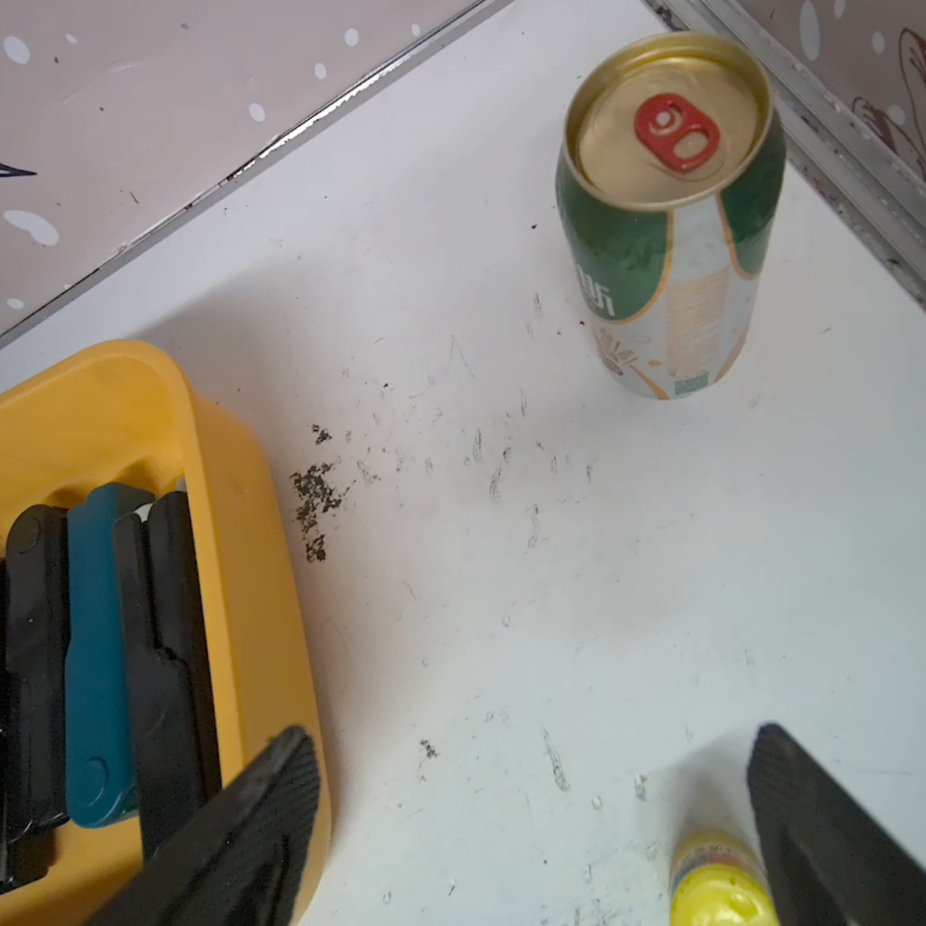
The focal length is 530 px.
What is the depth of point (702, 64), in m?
0.14
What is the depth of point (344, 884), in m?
0.22
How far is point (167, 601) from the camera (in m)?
0.21
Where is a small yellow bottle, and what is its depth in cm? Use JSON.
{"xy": [718, 882], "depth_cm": 16.1}
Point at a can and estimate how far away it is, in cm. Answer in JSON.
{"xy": [671, 164], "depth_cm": 13.8}
